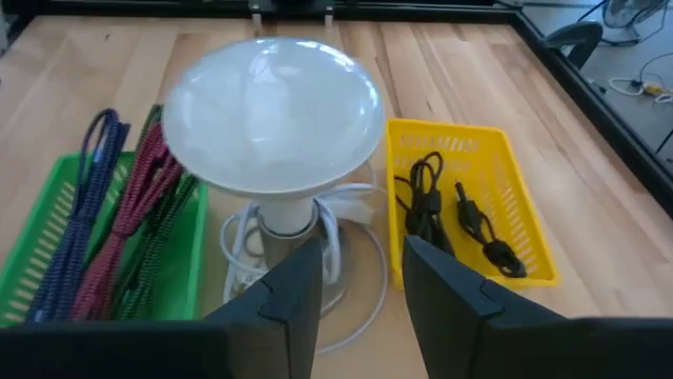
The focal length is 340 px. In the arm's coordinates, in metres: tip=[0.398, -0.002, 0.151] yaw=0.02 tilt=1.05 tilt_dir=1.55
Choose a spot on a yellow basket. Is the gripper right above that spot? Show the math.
Yellow basket: at (473, 147)
Spot straight below the gripper: (332, 366)
Error right in the picture ≈ 0.130 m
Error up in the picture ≈ 0.181 m
Picture right, in the arm's axes = (cos(yaw), sin(yaw)) = (cos(0.02), sin(0.02)) = (1.000, 0.020)
Picture up, in the arm's axes = (-sin(yaw), cos(yaw)) = (-0.020, 1.000)
Move = error right × picture right + error up × picture up = 0.130 × (1.000, 0.020) + 0.181 × (-0.020, 1.000) = (0.126, 0.184) m
New position = tip + move = (0.398, -0.002) + (0.126, 0.184) = (0.524, 0.182) m
Length of the move = √(0.126² + 0.184²) = 0.223 m
Lined up (within 0.02 m)? 0.223 ≥ 0.02, so no
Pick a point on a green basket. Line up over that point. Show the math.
Green basket: at (176, 305)
Spot straight below the gripper: (332, 366)
Error right in the picture ≈ -0.114 m
Error up in the picture ≈ 0.037 m
Picture right, in the arm's axes = (cos(yaw), sin(yaw)) = (cos(0.02), sin(0.02)) = (1.000, 0.020)
Picture up, in the arm's axes = (-sin(yaw), cos(yaw)) = (-0.020, 1.000)
Move = error right × picture right + error up × picture up = -0.114 × (1.000, 0.020) + 0.037 × (-0.020, 1.000) = (-0.115, 0.035) m
New position = tip + move = (0.398, -0.002) + (-0.115, 0.035) = (0.283, 0.033) m
Length of the move = √((-0.115)² + 0.035²) = 0.120 m
Lined up before the move (within 0.02 m)? 0.120 ≥ 0.02, so no
